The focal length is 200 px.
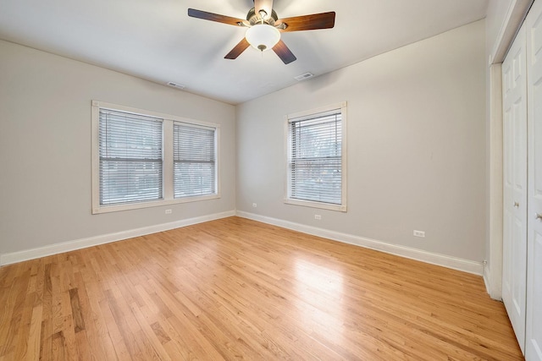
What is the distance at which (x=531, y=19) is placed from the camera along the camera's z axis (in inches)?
49.1

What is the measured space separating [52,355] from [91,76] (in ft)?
12.2

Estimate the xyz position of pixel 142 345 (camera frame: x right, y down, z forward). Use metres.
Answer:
(-0.90, 1.16, 1.41)

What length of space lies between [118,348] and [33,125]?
10.9 ft

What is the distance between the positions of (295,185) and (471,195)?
2.61 metres

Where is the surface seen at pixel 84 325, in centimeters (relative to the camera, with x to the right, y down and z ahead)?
(-148, 115, 160)

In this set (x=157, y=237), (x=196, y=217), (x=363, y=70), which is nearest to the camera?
(x=363, y=70)

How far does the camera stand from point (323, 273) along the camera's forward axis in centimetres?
239

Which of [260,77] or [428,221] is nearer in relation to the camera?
[428,221]

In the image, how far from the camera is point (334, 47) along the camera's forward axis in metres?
2.81

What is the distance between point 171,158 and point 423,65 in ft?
14.9

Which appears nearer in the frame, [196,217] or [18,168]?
[18,168]

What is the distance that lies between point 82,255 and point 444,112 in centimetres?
527

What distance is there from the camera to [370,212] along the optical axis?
3.11 meters

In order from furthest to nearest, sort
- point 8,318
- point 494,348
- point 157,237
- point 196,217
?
point 196,217
point 157,237
point 8,318
point 494,348

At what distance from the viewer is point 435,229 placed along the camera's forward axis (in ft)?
8.42

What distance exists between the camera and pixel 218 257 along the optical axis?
2.85m

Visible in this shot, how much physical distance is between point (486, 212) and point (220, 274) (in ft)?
10.1

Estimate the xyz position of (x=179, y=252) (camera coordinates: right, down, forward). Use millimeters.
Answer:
(-1385, 1085, 3029)

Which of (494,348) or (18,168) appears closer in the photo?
(494,348)

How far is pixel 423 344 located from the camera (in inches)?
54.8

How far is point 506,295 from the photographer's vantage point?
1.68m

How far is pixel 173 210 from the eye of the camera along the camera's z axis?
428 cm
